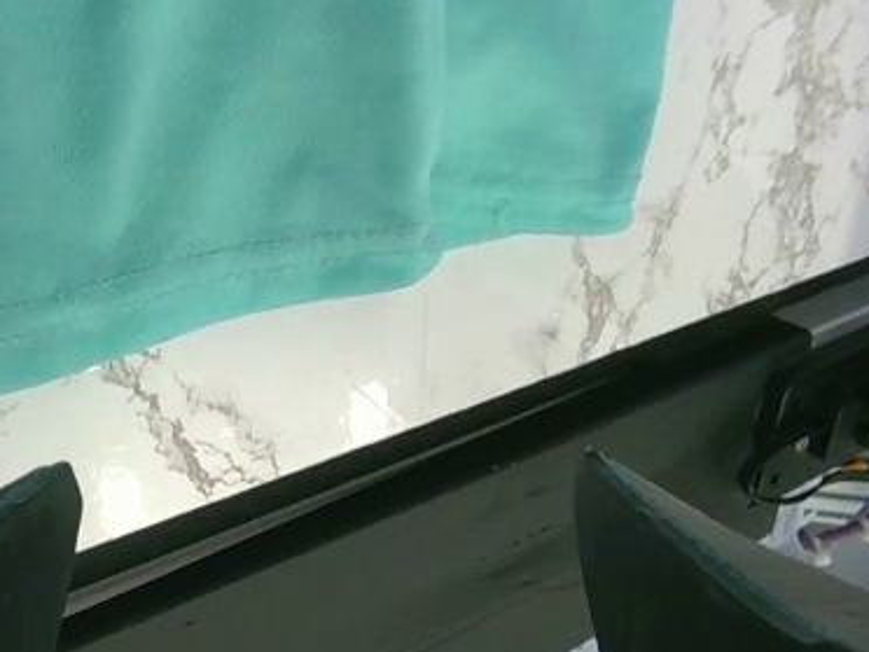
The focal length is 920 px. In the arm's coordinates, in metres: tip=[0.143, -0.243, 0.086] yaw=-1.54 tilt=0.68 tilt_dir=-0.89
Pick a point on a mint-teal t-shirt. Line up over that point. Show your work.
Mint-teal t-shirt: pixel (190, 66)
Spot straight below the gripper: (149, 332)
Gap right in the image ~ 0.019 m
Gap up in the image ~ 0.053 m
Image right, in the arm's axes = (cos(yaw), sin(yaw)) = (cos(-1.54), sin(-1.54)) = (0.031, -1.000)
Image up, in the arm's axes = (-sin(yaw), cos(yaw)) = (1.000, 0.031)
Move = gap right * image right + gap up * image up = 0.019 * (0.031, -1.000) + 0.053 * (1.000, 0.031) = (0.054, -0.017) m
New position = tip + move = (0.143, -0.243) + (0.054, -0.017) = (0.197, -0.260) m
Length of the move = sqrt(0.054**2 + (-0.017)**2) = 0.057 m
Lined up before moving (within 0.02 m)? 0.057 >= 0.02, so no
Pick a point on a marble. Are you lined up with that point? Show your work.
Marble: pixel (865, 66)
Spot straight below the gripper: (149, 332)
Gap right in the image ~ 0.281 m
Gap up in the image ~ 0.029 m
Image right, in the arm's axes = (cos(yaw), sin(yaw)) = (cos(-1.54), sin(-1.54)) = (0.031, -1.000)
Image up, in the arm's axes = (-sin(yaw), cos(yaw)) = (1.000, 0.031)
Move = gap right * image right + gap up * image up = 0.281 * (0.031, -1.000) + 0.029 * (1.000, 0.031) = (0.038, -0.280) m
New position = tip + move = (0.143, -0.243) + (0.038, -0.280) = (0.181, -0.523) m
Length of the move = sqrt(0.038**2 + (-0.280)**2) = 0.283 m
Lined up (within 0.02 m)? 0.283 >= 0.02, so no
